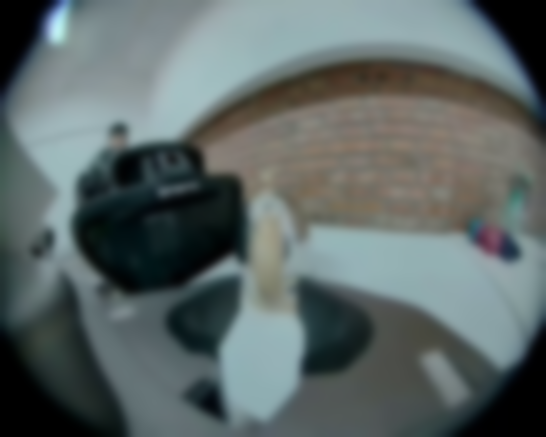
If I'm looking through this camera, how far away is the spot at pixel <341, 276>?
274 mm

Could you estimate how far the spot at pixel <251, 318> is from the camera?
208 mm

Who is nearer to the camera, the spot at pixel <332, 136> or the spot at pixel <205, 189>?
the spot at pixel <205, 189>

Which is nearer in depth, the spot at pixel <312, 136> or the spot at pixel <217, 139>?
the spot at pixel <312, 136>

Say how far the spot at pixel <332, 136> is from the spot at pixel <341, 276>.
504 mm

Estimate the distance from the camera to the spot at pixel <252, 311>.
224 mm

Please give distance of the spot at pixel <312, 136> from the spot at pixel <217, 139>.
667 mm

